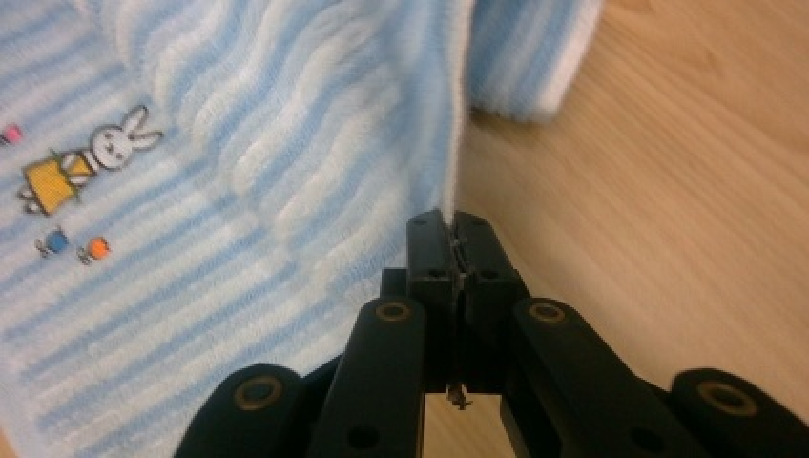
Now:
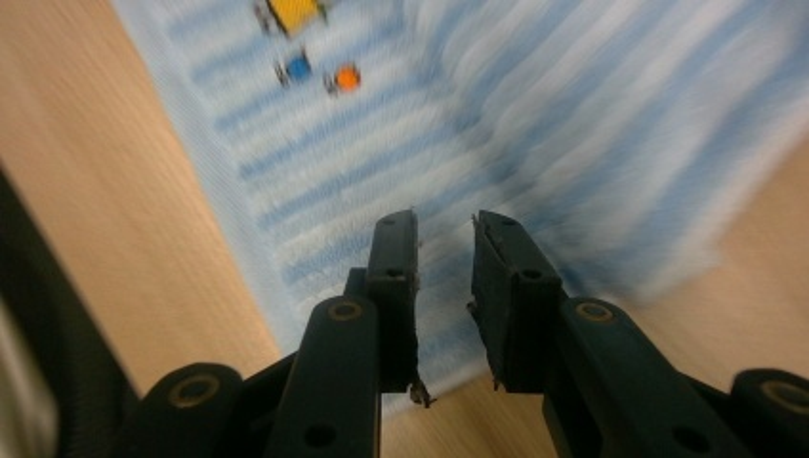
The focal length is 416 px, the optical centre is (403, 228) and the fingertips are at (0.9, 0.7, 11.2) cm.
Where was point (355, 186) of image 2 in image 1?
[100, 340]
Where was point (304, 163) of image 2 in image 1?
[59, 323]
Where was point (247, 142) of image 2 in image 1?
[10, 309]
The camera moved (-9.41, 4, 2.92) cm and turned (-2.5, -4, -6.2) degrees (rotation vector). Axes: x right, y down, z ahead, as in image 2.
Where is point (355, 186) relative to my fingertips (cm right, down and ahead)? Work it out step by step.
Same point in image 1: (100, 340)
Lens distortion: small
Corrected for the turn = (100, 340) rotated by (2.5, 4, 6.2) degrees = (136, 286)
Disparity in x = 136 - 355 = -219 px
Pixels from centre = 136 - 403 = -267 px
Depth = (focal length * move right - pixels from centre * move ahead) / disparity = (416 * (-9.41) - (-267) * 2.92) / (-219) = (-3914.56 - (-779.64)) / (-219) = -3134.92 / (-219) = 14.3 cm
Right of the camera = (x - centre x) * depth / focal length = (355 - 403) * 14.3 / 416 = -1.7 cm
Down from the camera = (y - centre y) * depth / focal length = (186 - 228) * 14.3 / 416 = -1.4 cm
Offset = (right, down, depth) - fingertips = (-1.7, -1.4, 14.3) - (0.9, 0.7, 11.2) = (-2.6, -2.1, 3.1) cm
Between the fingers? no
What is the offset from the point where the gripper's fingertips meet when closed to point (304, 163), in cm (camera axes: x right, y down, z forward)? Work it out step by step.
Same point in image 1: (59, 323)
Lens distortion: small
Corrected for the turn = (59, 323) rotated by (2.5, 4, 6.2) degrees = (101, 266)
Disparity in x = 101 - 304 = -203 px
Pixels from centre = 101 - 403 = -302 px
Depth = (focal length * move right - pixels from centre * move ahead) / disparity = (416 * (-9.41) - (-302) * 2.92) / (-203) = (-3914.56 - (-881.84)) / (-203) = -3032.72 / (-203) = 14.9 cm
Right of the camera = (x - centre x) * depth / focal length = (304 - 403) * 14.9 / 416 = -3.5 cm
Down from the camera = (y - centre y) * depth / focal length = (163 - 228) * 14.9 / 416 = -2.3 cm
Offset = (right, down, depth) - fingertips = (-3.5, -2.3, 14.9) - (0.9, 0.7, 11.2) = (-4.4, -3.0, 3.7) cm
Between the fingers? no
